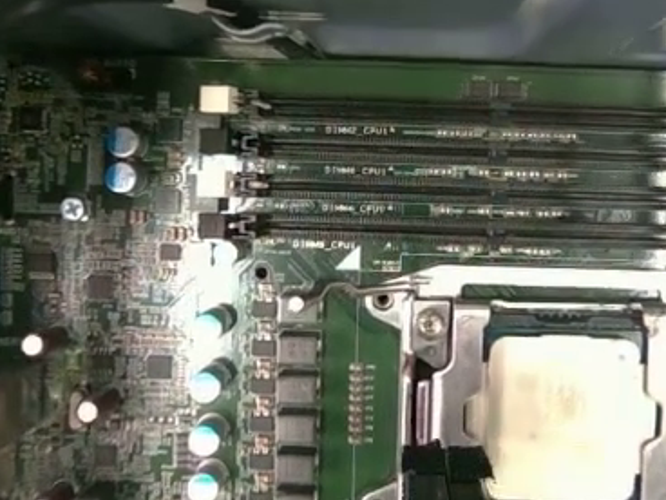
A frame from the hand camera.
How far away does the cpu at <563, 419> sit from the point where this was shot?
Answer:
It's roughly 18.3 centimeters from the lens.
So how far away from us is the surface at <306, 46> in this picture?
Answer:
The depth is 18.7 centimeters.
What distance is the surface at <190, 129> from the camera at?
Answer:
That's 19.3 centimeters.
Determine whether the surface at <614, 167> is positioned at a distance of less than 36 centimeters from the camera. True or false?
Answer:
True
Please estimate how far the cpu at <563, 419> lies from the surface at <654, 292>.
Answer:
4.1 centimeters
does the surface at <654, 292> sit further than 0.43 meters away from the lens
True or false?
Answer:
False
